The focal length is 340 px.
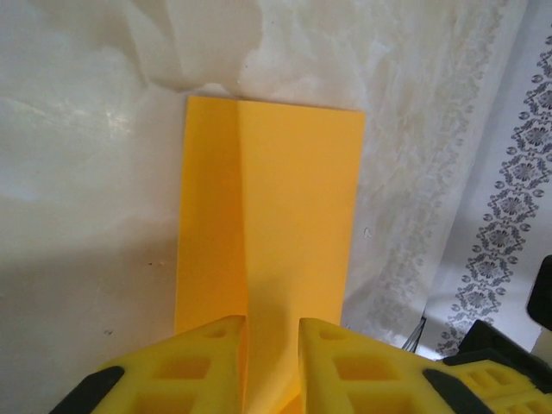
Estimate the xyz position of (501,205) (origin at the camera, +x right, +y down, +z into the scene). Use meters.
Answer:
(0.402, -0.007, 0.584)

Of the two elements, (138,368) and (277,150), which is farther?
(277,150)

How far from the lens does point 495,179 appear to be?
58.8 centimetres

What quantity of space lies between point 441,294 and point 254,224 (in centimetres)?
65.7

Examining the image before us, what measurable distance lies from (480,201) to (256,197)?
0.63m

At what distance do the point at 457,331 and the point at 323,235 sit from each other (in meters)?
0.63

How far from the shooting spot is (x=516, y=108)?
0.57m

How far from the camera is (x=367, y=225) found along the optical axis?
20.4 centimetres

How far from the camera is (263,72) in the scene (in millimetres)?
93

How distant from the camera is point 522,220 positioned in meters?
0.57

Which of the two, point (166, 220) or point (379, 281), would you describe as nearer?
point (166, 220)

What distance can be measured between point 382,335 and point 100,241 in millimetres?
342

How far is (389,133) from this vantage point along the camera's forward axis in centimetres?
18.7

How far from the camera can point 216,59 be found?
79mm

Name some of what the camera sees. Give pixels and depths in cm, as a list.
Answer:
- orange paper (285, 216): 11.4 cm

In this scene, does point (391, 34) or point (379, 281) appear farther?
point (379, 281)

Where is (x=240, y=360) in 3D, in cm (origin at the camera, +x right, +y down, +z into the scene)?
(-0.7, 3.5, 7.7)

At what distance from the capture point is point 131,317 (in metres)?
0.08
